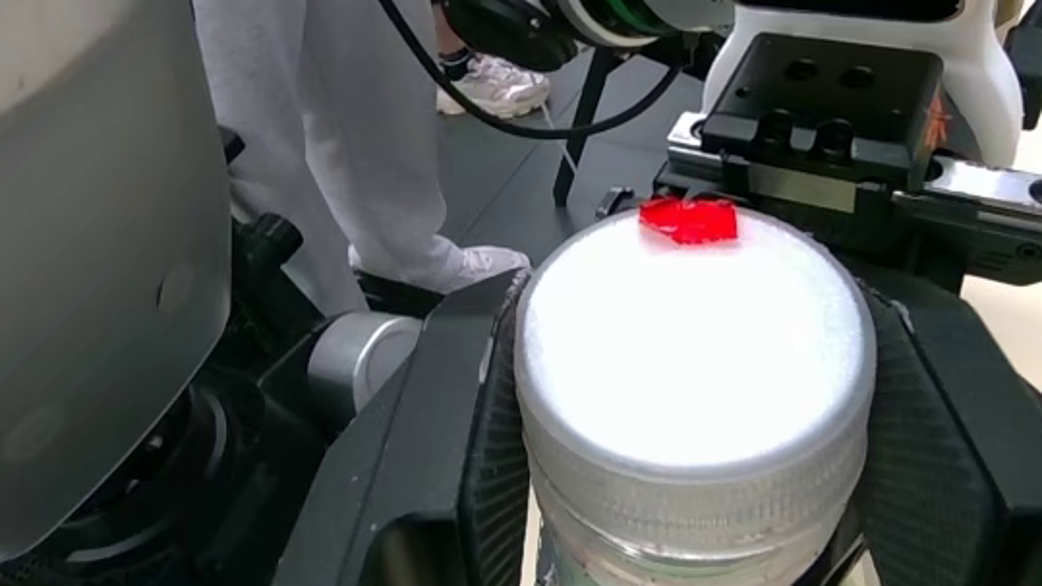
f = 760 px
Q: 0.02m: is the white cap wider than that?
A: Yes
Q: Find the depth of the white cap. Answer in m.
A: 0.08
